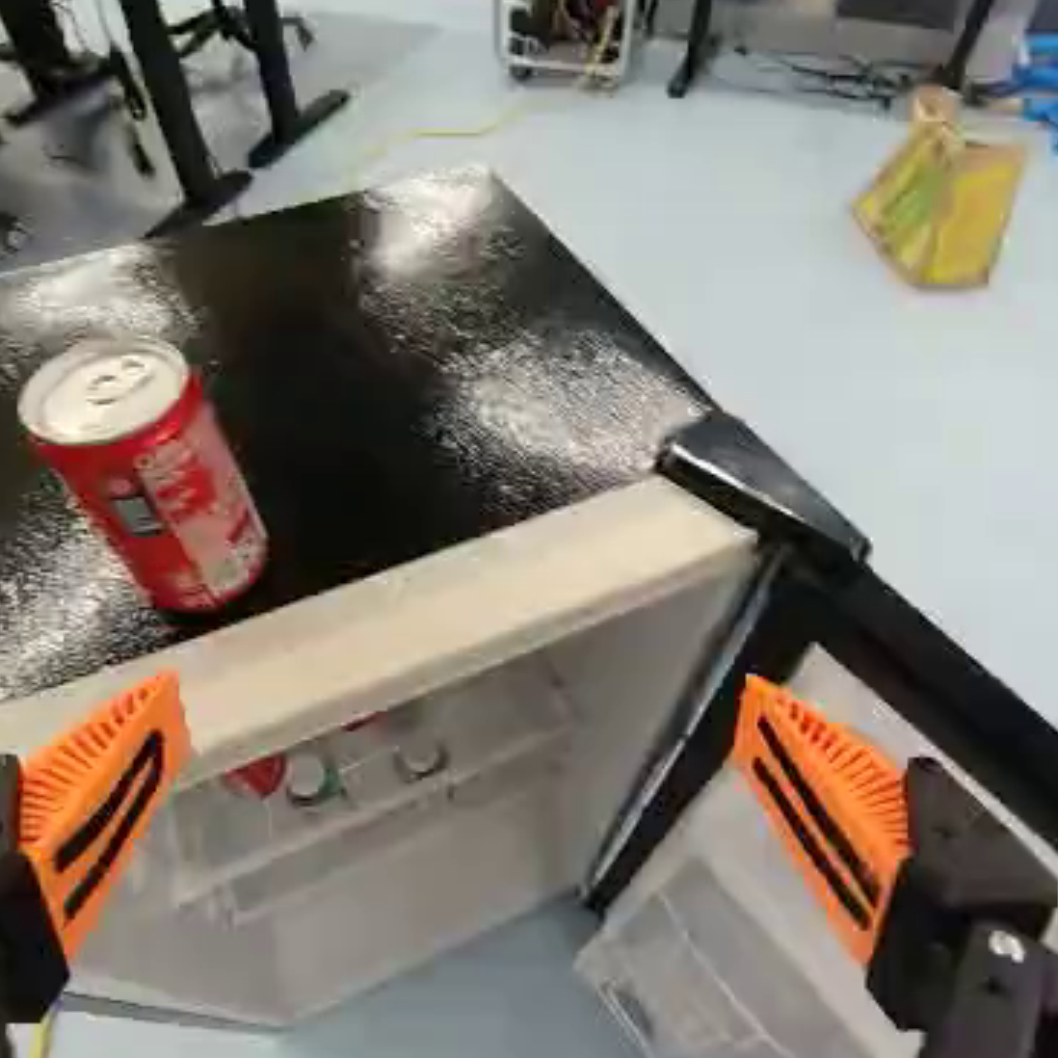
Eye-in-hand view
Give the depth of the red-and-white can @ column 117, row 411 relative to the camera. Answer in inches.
9.1 inches.
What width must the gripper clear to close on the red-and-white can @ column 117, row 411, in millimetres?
54 millimetres.
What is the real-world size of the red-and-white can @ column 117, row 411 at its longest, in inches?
4.4 inches.
